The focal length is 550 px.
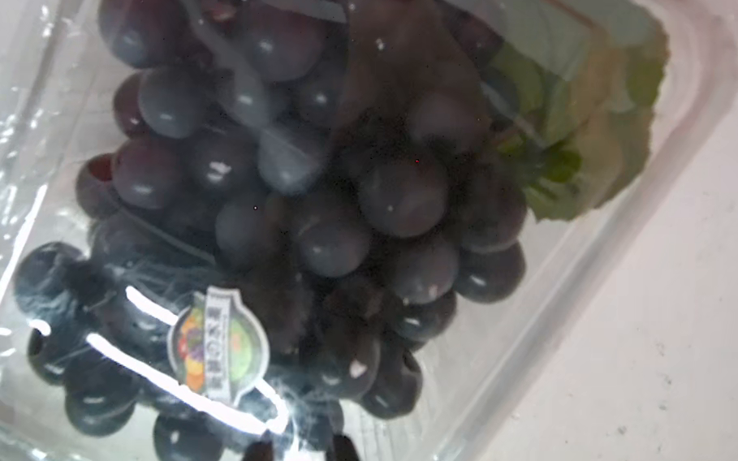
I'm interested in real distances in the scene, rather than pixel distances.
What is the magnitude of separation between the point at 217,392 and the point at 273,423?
0.018m

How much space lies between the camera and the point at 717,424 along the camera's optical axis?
212 millimetres

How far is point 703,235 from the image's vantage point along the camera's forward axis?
0.624 feet

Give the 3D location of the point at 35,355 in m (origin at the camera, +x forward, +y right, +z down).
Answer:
(0.132, -0.084, 0.029)

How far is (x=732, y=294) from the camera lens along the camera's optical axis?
0.197m

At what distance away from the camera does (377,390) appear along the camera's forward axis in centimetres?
13.5

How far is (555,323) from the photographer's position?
0.653 feet

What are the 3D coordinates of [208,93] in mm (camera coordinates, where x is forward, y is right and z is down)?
(112, -35, -28)

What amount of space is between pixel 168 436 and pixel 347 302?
0.057m

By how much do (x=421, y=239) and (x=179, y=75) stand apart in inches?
2.45

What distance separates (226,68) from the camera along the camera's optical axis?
0.109 m

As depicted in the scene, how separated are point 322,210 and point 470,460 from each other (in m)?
0.135

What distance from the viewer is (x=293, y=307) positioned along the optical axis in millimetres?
120

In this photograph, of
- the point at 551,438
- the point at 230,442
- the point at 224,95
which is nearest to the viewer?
the point at 224,95

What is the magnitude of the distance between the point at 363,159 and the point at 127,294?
0.062 metres

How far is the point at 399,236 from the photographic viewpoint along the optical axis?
0.121m

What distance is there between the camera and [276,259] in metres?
0.120

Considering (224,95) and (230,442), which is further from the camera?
(230,442)

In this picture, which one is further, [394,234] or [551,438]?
[551,438]

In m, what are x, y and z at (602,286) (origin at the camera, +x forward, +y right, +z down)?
(0.195, 0.076, 0.016)

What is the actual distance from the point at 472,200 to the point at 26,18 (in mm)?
149

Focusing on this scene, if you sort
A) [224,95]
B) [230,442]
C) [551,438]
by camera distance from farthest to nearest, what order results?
1. [551,438]
2. [230,442]
3. [224,95]
